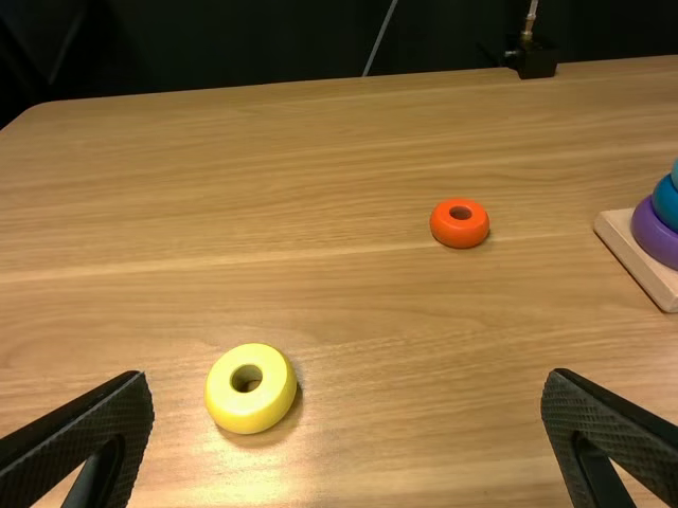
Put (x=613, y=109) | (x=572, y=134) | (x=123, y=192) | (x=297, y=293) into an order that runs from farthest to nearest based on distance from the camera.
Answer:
(x=613, y=109), (x=572, y=134), (x=123, y=192), (x=297, y=293)

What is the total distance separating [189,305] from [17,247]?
0.586 ft

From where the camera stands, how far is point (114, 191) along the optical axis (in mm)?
394

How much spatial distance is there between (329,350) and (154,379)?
4.10 inches

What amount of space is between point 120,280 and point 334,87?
37.7 centimetres

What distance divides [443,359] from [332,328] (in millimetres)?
70

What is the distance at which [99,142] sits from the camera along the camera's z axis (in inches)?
18.56

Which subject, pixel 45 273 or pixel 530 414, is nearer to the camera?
pixel 530 414

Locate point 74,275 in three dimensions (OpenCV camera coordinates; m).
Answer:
(-0.202, 0.018, 0.310)

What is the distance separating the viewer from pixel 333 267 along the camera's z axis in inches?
11.88

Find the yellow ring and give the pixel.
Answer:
(273,407)

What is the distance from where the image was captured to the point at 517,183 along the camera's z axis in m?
0.37

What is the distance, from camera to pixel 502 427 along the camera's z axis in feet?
0.69

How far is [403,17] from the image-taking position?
60.4 cm

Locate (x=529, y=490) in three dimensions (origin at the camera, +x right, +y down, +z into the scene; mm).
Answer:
(85, 109, 187)

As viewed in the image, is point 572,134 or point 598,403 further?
point 572,134

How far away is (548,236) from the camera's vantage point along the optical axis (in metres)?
0.31

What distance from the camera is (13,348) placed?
0.863ft
